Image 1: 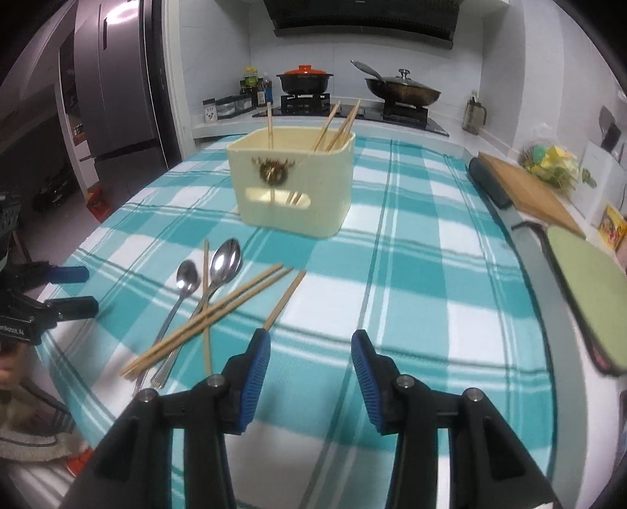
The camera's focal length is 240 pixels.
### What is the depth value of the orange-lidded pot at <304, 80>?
76.1 centimeters

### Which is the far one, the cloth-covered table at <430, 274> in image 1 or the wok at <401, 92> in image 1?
the wok

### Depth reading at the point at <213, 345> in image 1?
22.0 centimeters

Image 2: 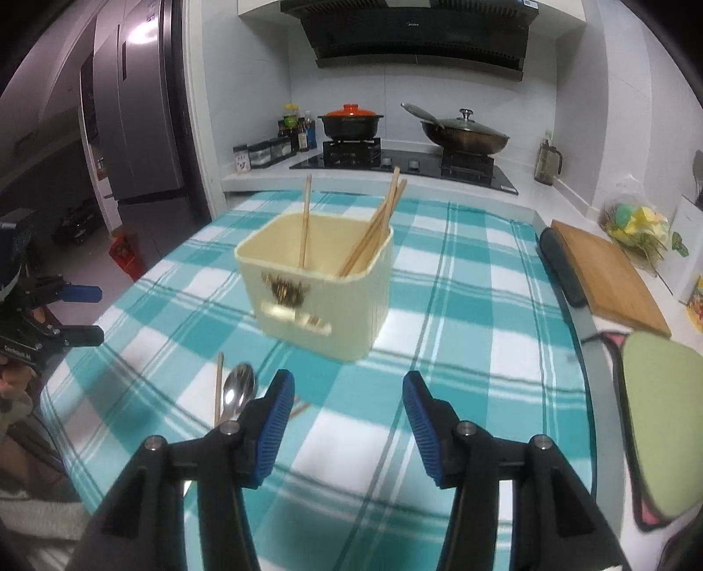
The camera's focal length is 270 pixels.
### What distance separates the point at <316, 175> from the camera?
75.7 centimeters

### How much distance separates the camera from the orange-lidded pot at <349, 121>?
79.1 centimeters

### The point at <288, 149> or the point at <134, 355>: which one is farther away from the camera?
the point at <288, 149>

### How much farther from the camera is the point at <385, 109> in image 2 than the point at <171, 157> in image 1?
14.4 centimeters

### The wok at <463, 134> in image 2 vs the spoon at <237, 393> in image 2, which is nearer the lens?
the spoon

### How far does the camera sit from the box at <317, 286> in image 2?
24.9 centimeters

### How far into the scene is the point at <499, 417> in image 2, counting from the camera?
24.3 centimeters

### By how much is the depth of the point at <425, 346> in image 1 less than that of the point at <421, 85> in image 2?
64.0 centimeters

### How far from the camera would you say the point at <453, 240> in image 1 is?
32.4 centimeters

